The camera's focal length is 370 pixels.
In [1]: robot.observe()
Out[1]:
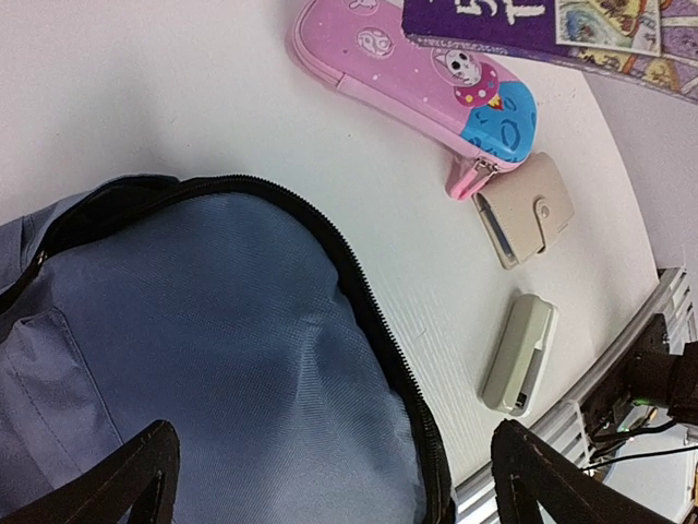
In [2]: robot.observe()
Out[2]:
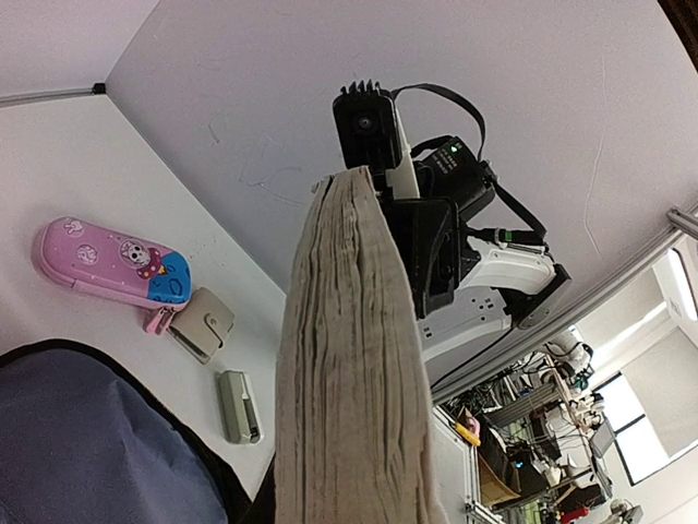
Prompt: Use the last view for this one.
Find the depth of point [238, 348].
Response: The range from the camera to point [238, 348] is 554 mm.

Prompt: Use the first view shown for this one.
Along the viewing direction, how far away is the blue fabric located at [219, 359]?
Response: The estimated depth of the blue fabric located at [219, 359] from the camera is 142 mm.

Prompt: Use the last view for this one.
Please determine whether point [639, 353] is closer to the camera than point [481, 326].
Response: no

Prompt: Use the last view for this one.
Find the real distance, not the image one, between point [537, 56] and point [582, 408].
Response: Point [537, 56] and point [582, 408] sit about 2687 mm from each other.

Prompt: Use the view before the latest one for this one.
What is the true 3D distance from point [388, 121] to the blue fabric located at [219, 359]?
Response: Point [388, 121] and the blue fabric located at [219, 359] are 229 mm apart.

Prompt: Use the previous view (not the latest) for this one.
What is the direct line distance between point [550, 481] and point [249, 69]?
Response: The 3D distance between point [550, 481] and point [249, 69] comes to 303 mm.

